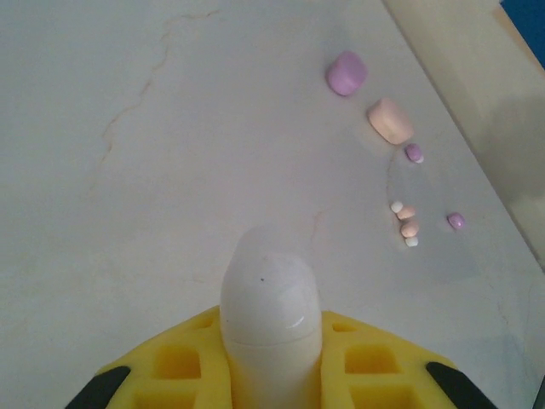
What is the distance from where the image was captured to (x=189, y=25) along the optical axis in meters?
0.29

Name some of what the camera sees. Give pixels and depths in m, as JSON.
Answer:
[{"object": "peach case", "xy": [391, 119], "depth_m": 0.383}, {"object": "peach-and-white earbuds", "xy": [406, 223], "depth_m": 0.344}, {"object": "rounded case", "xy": [271, 308], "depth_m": 0.066}, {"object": "purple case", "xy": [347, 72], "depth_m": 0.366}]

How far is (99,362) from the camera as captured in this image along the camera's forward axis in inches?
6.22

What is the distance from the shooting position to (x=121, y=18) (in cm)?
25.1

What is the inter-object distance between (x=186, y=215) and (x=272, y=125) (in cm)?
12.6

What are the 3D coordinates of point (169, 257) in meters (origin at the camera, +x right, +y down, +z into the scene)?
(-0.061, 0.033, 0.198)

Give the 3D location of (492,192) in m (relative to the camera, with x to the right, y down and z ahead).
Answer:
(0.352, -0.017, 0.532)

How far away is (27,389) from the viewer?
0.461 ft

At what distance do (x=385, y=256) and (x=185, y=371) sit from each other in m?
0.27

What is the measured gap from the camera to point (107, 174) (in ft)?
0.65

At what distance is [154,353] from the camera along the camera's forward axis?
6.8 centimetres

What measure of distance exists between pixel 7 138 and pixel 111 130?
0.05m

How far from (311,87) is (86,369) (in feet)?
1.03

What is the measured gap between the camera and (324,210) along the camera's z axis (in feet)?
0.95

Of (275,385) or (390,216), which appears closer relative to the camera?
(275,385)

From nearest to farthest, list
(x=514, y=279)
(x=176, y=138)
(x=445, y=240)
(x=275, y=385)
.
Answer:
1. (x=275, y=385)
2. (x=176, y=138)
3. (x=445, y=240)
4. (x=514, y=279)

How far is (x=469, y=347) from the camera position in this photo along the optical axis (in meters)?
0.33

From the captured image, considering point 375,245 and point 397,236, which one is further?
point 397,236
